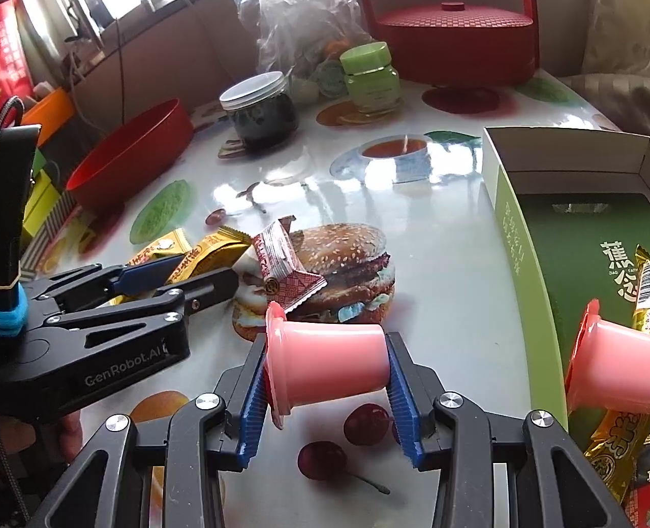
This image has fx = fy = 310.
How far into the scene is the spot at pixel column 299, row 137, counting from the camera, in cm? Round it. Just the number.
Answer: 28
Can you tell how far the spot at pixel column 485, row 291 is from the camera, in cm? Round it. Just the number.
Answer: 14
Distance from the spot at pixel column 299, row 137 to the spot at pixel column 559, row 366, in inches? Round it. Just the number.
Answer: 11
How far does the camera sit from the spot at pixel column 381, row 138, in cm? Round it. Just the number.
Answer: 25
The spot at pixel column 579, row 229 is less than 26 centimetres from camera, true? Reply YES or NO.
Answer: YES
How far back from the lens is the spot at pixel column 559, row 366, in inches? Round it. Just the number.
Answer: 3
